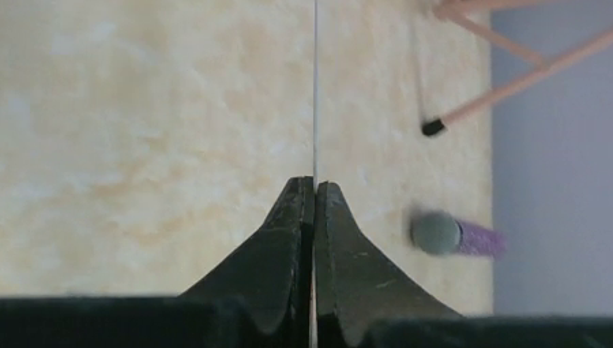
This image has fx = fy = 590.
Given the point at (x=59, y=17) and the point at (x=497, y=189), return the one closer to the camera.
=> point at (x=59, y=17)
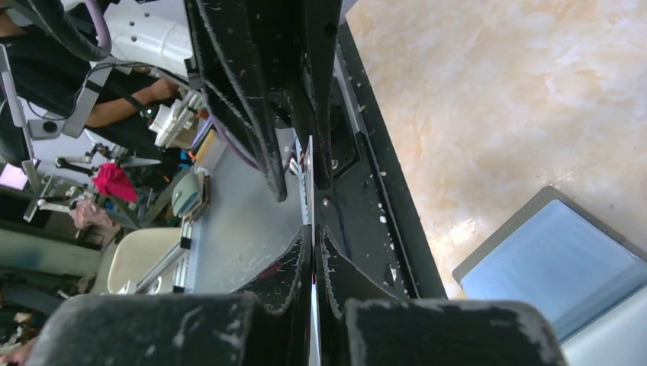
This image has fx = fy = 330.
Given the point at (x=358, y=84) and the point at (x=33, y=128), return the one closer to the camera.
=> point at (x=358, y=84)
